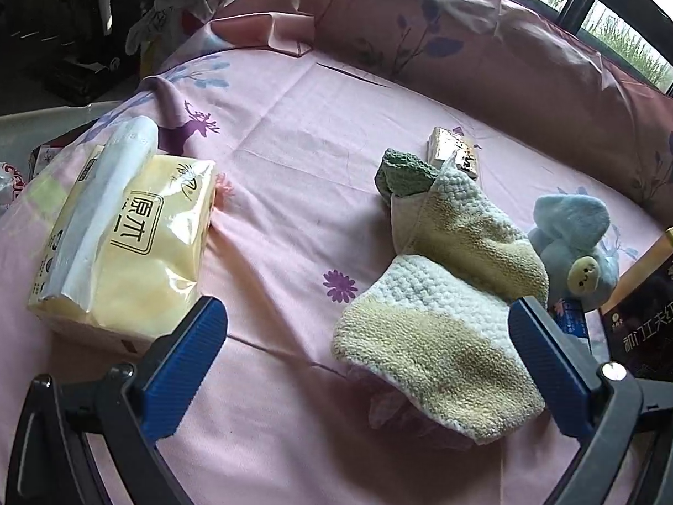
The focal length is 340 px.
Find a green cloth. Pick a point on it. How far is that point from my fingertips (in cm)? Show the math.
Where the fingertips would meet: pixel (370, 291), depth ≈ 13.1 cm
Green cloth: pixel (405, 173), depth ≈ 25.3 cm
Forward = object depth - fingertip depth = 25.3 - 13.1 = 12.2 cm
Right of the fingertips ≈ 2.6 cm
Down from the fingertips ≈ -5.7 cm
Distance = sqrt(forward^2 + right^2 + down^2) = sqrt(12.2^2 + 2.6^2 + (-5.7)^2) = 13.7 cm
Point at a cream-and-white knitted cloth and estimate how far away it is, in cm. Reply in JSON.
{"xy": [441, 282], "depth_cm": 20.3}
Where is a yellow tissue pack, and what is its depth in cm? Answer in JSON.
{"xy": [121, 243], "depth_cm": 13.0}
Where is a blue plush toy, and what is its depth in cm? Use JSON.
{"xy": [574, 238], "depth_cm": 23.1}
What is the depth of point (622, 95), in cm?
52.4
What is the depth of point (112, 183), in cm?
12.6
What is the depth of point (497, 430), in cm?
13.5
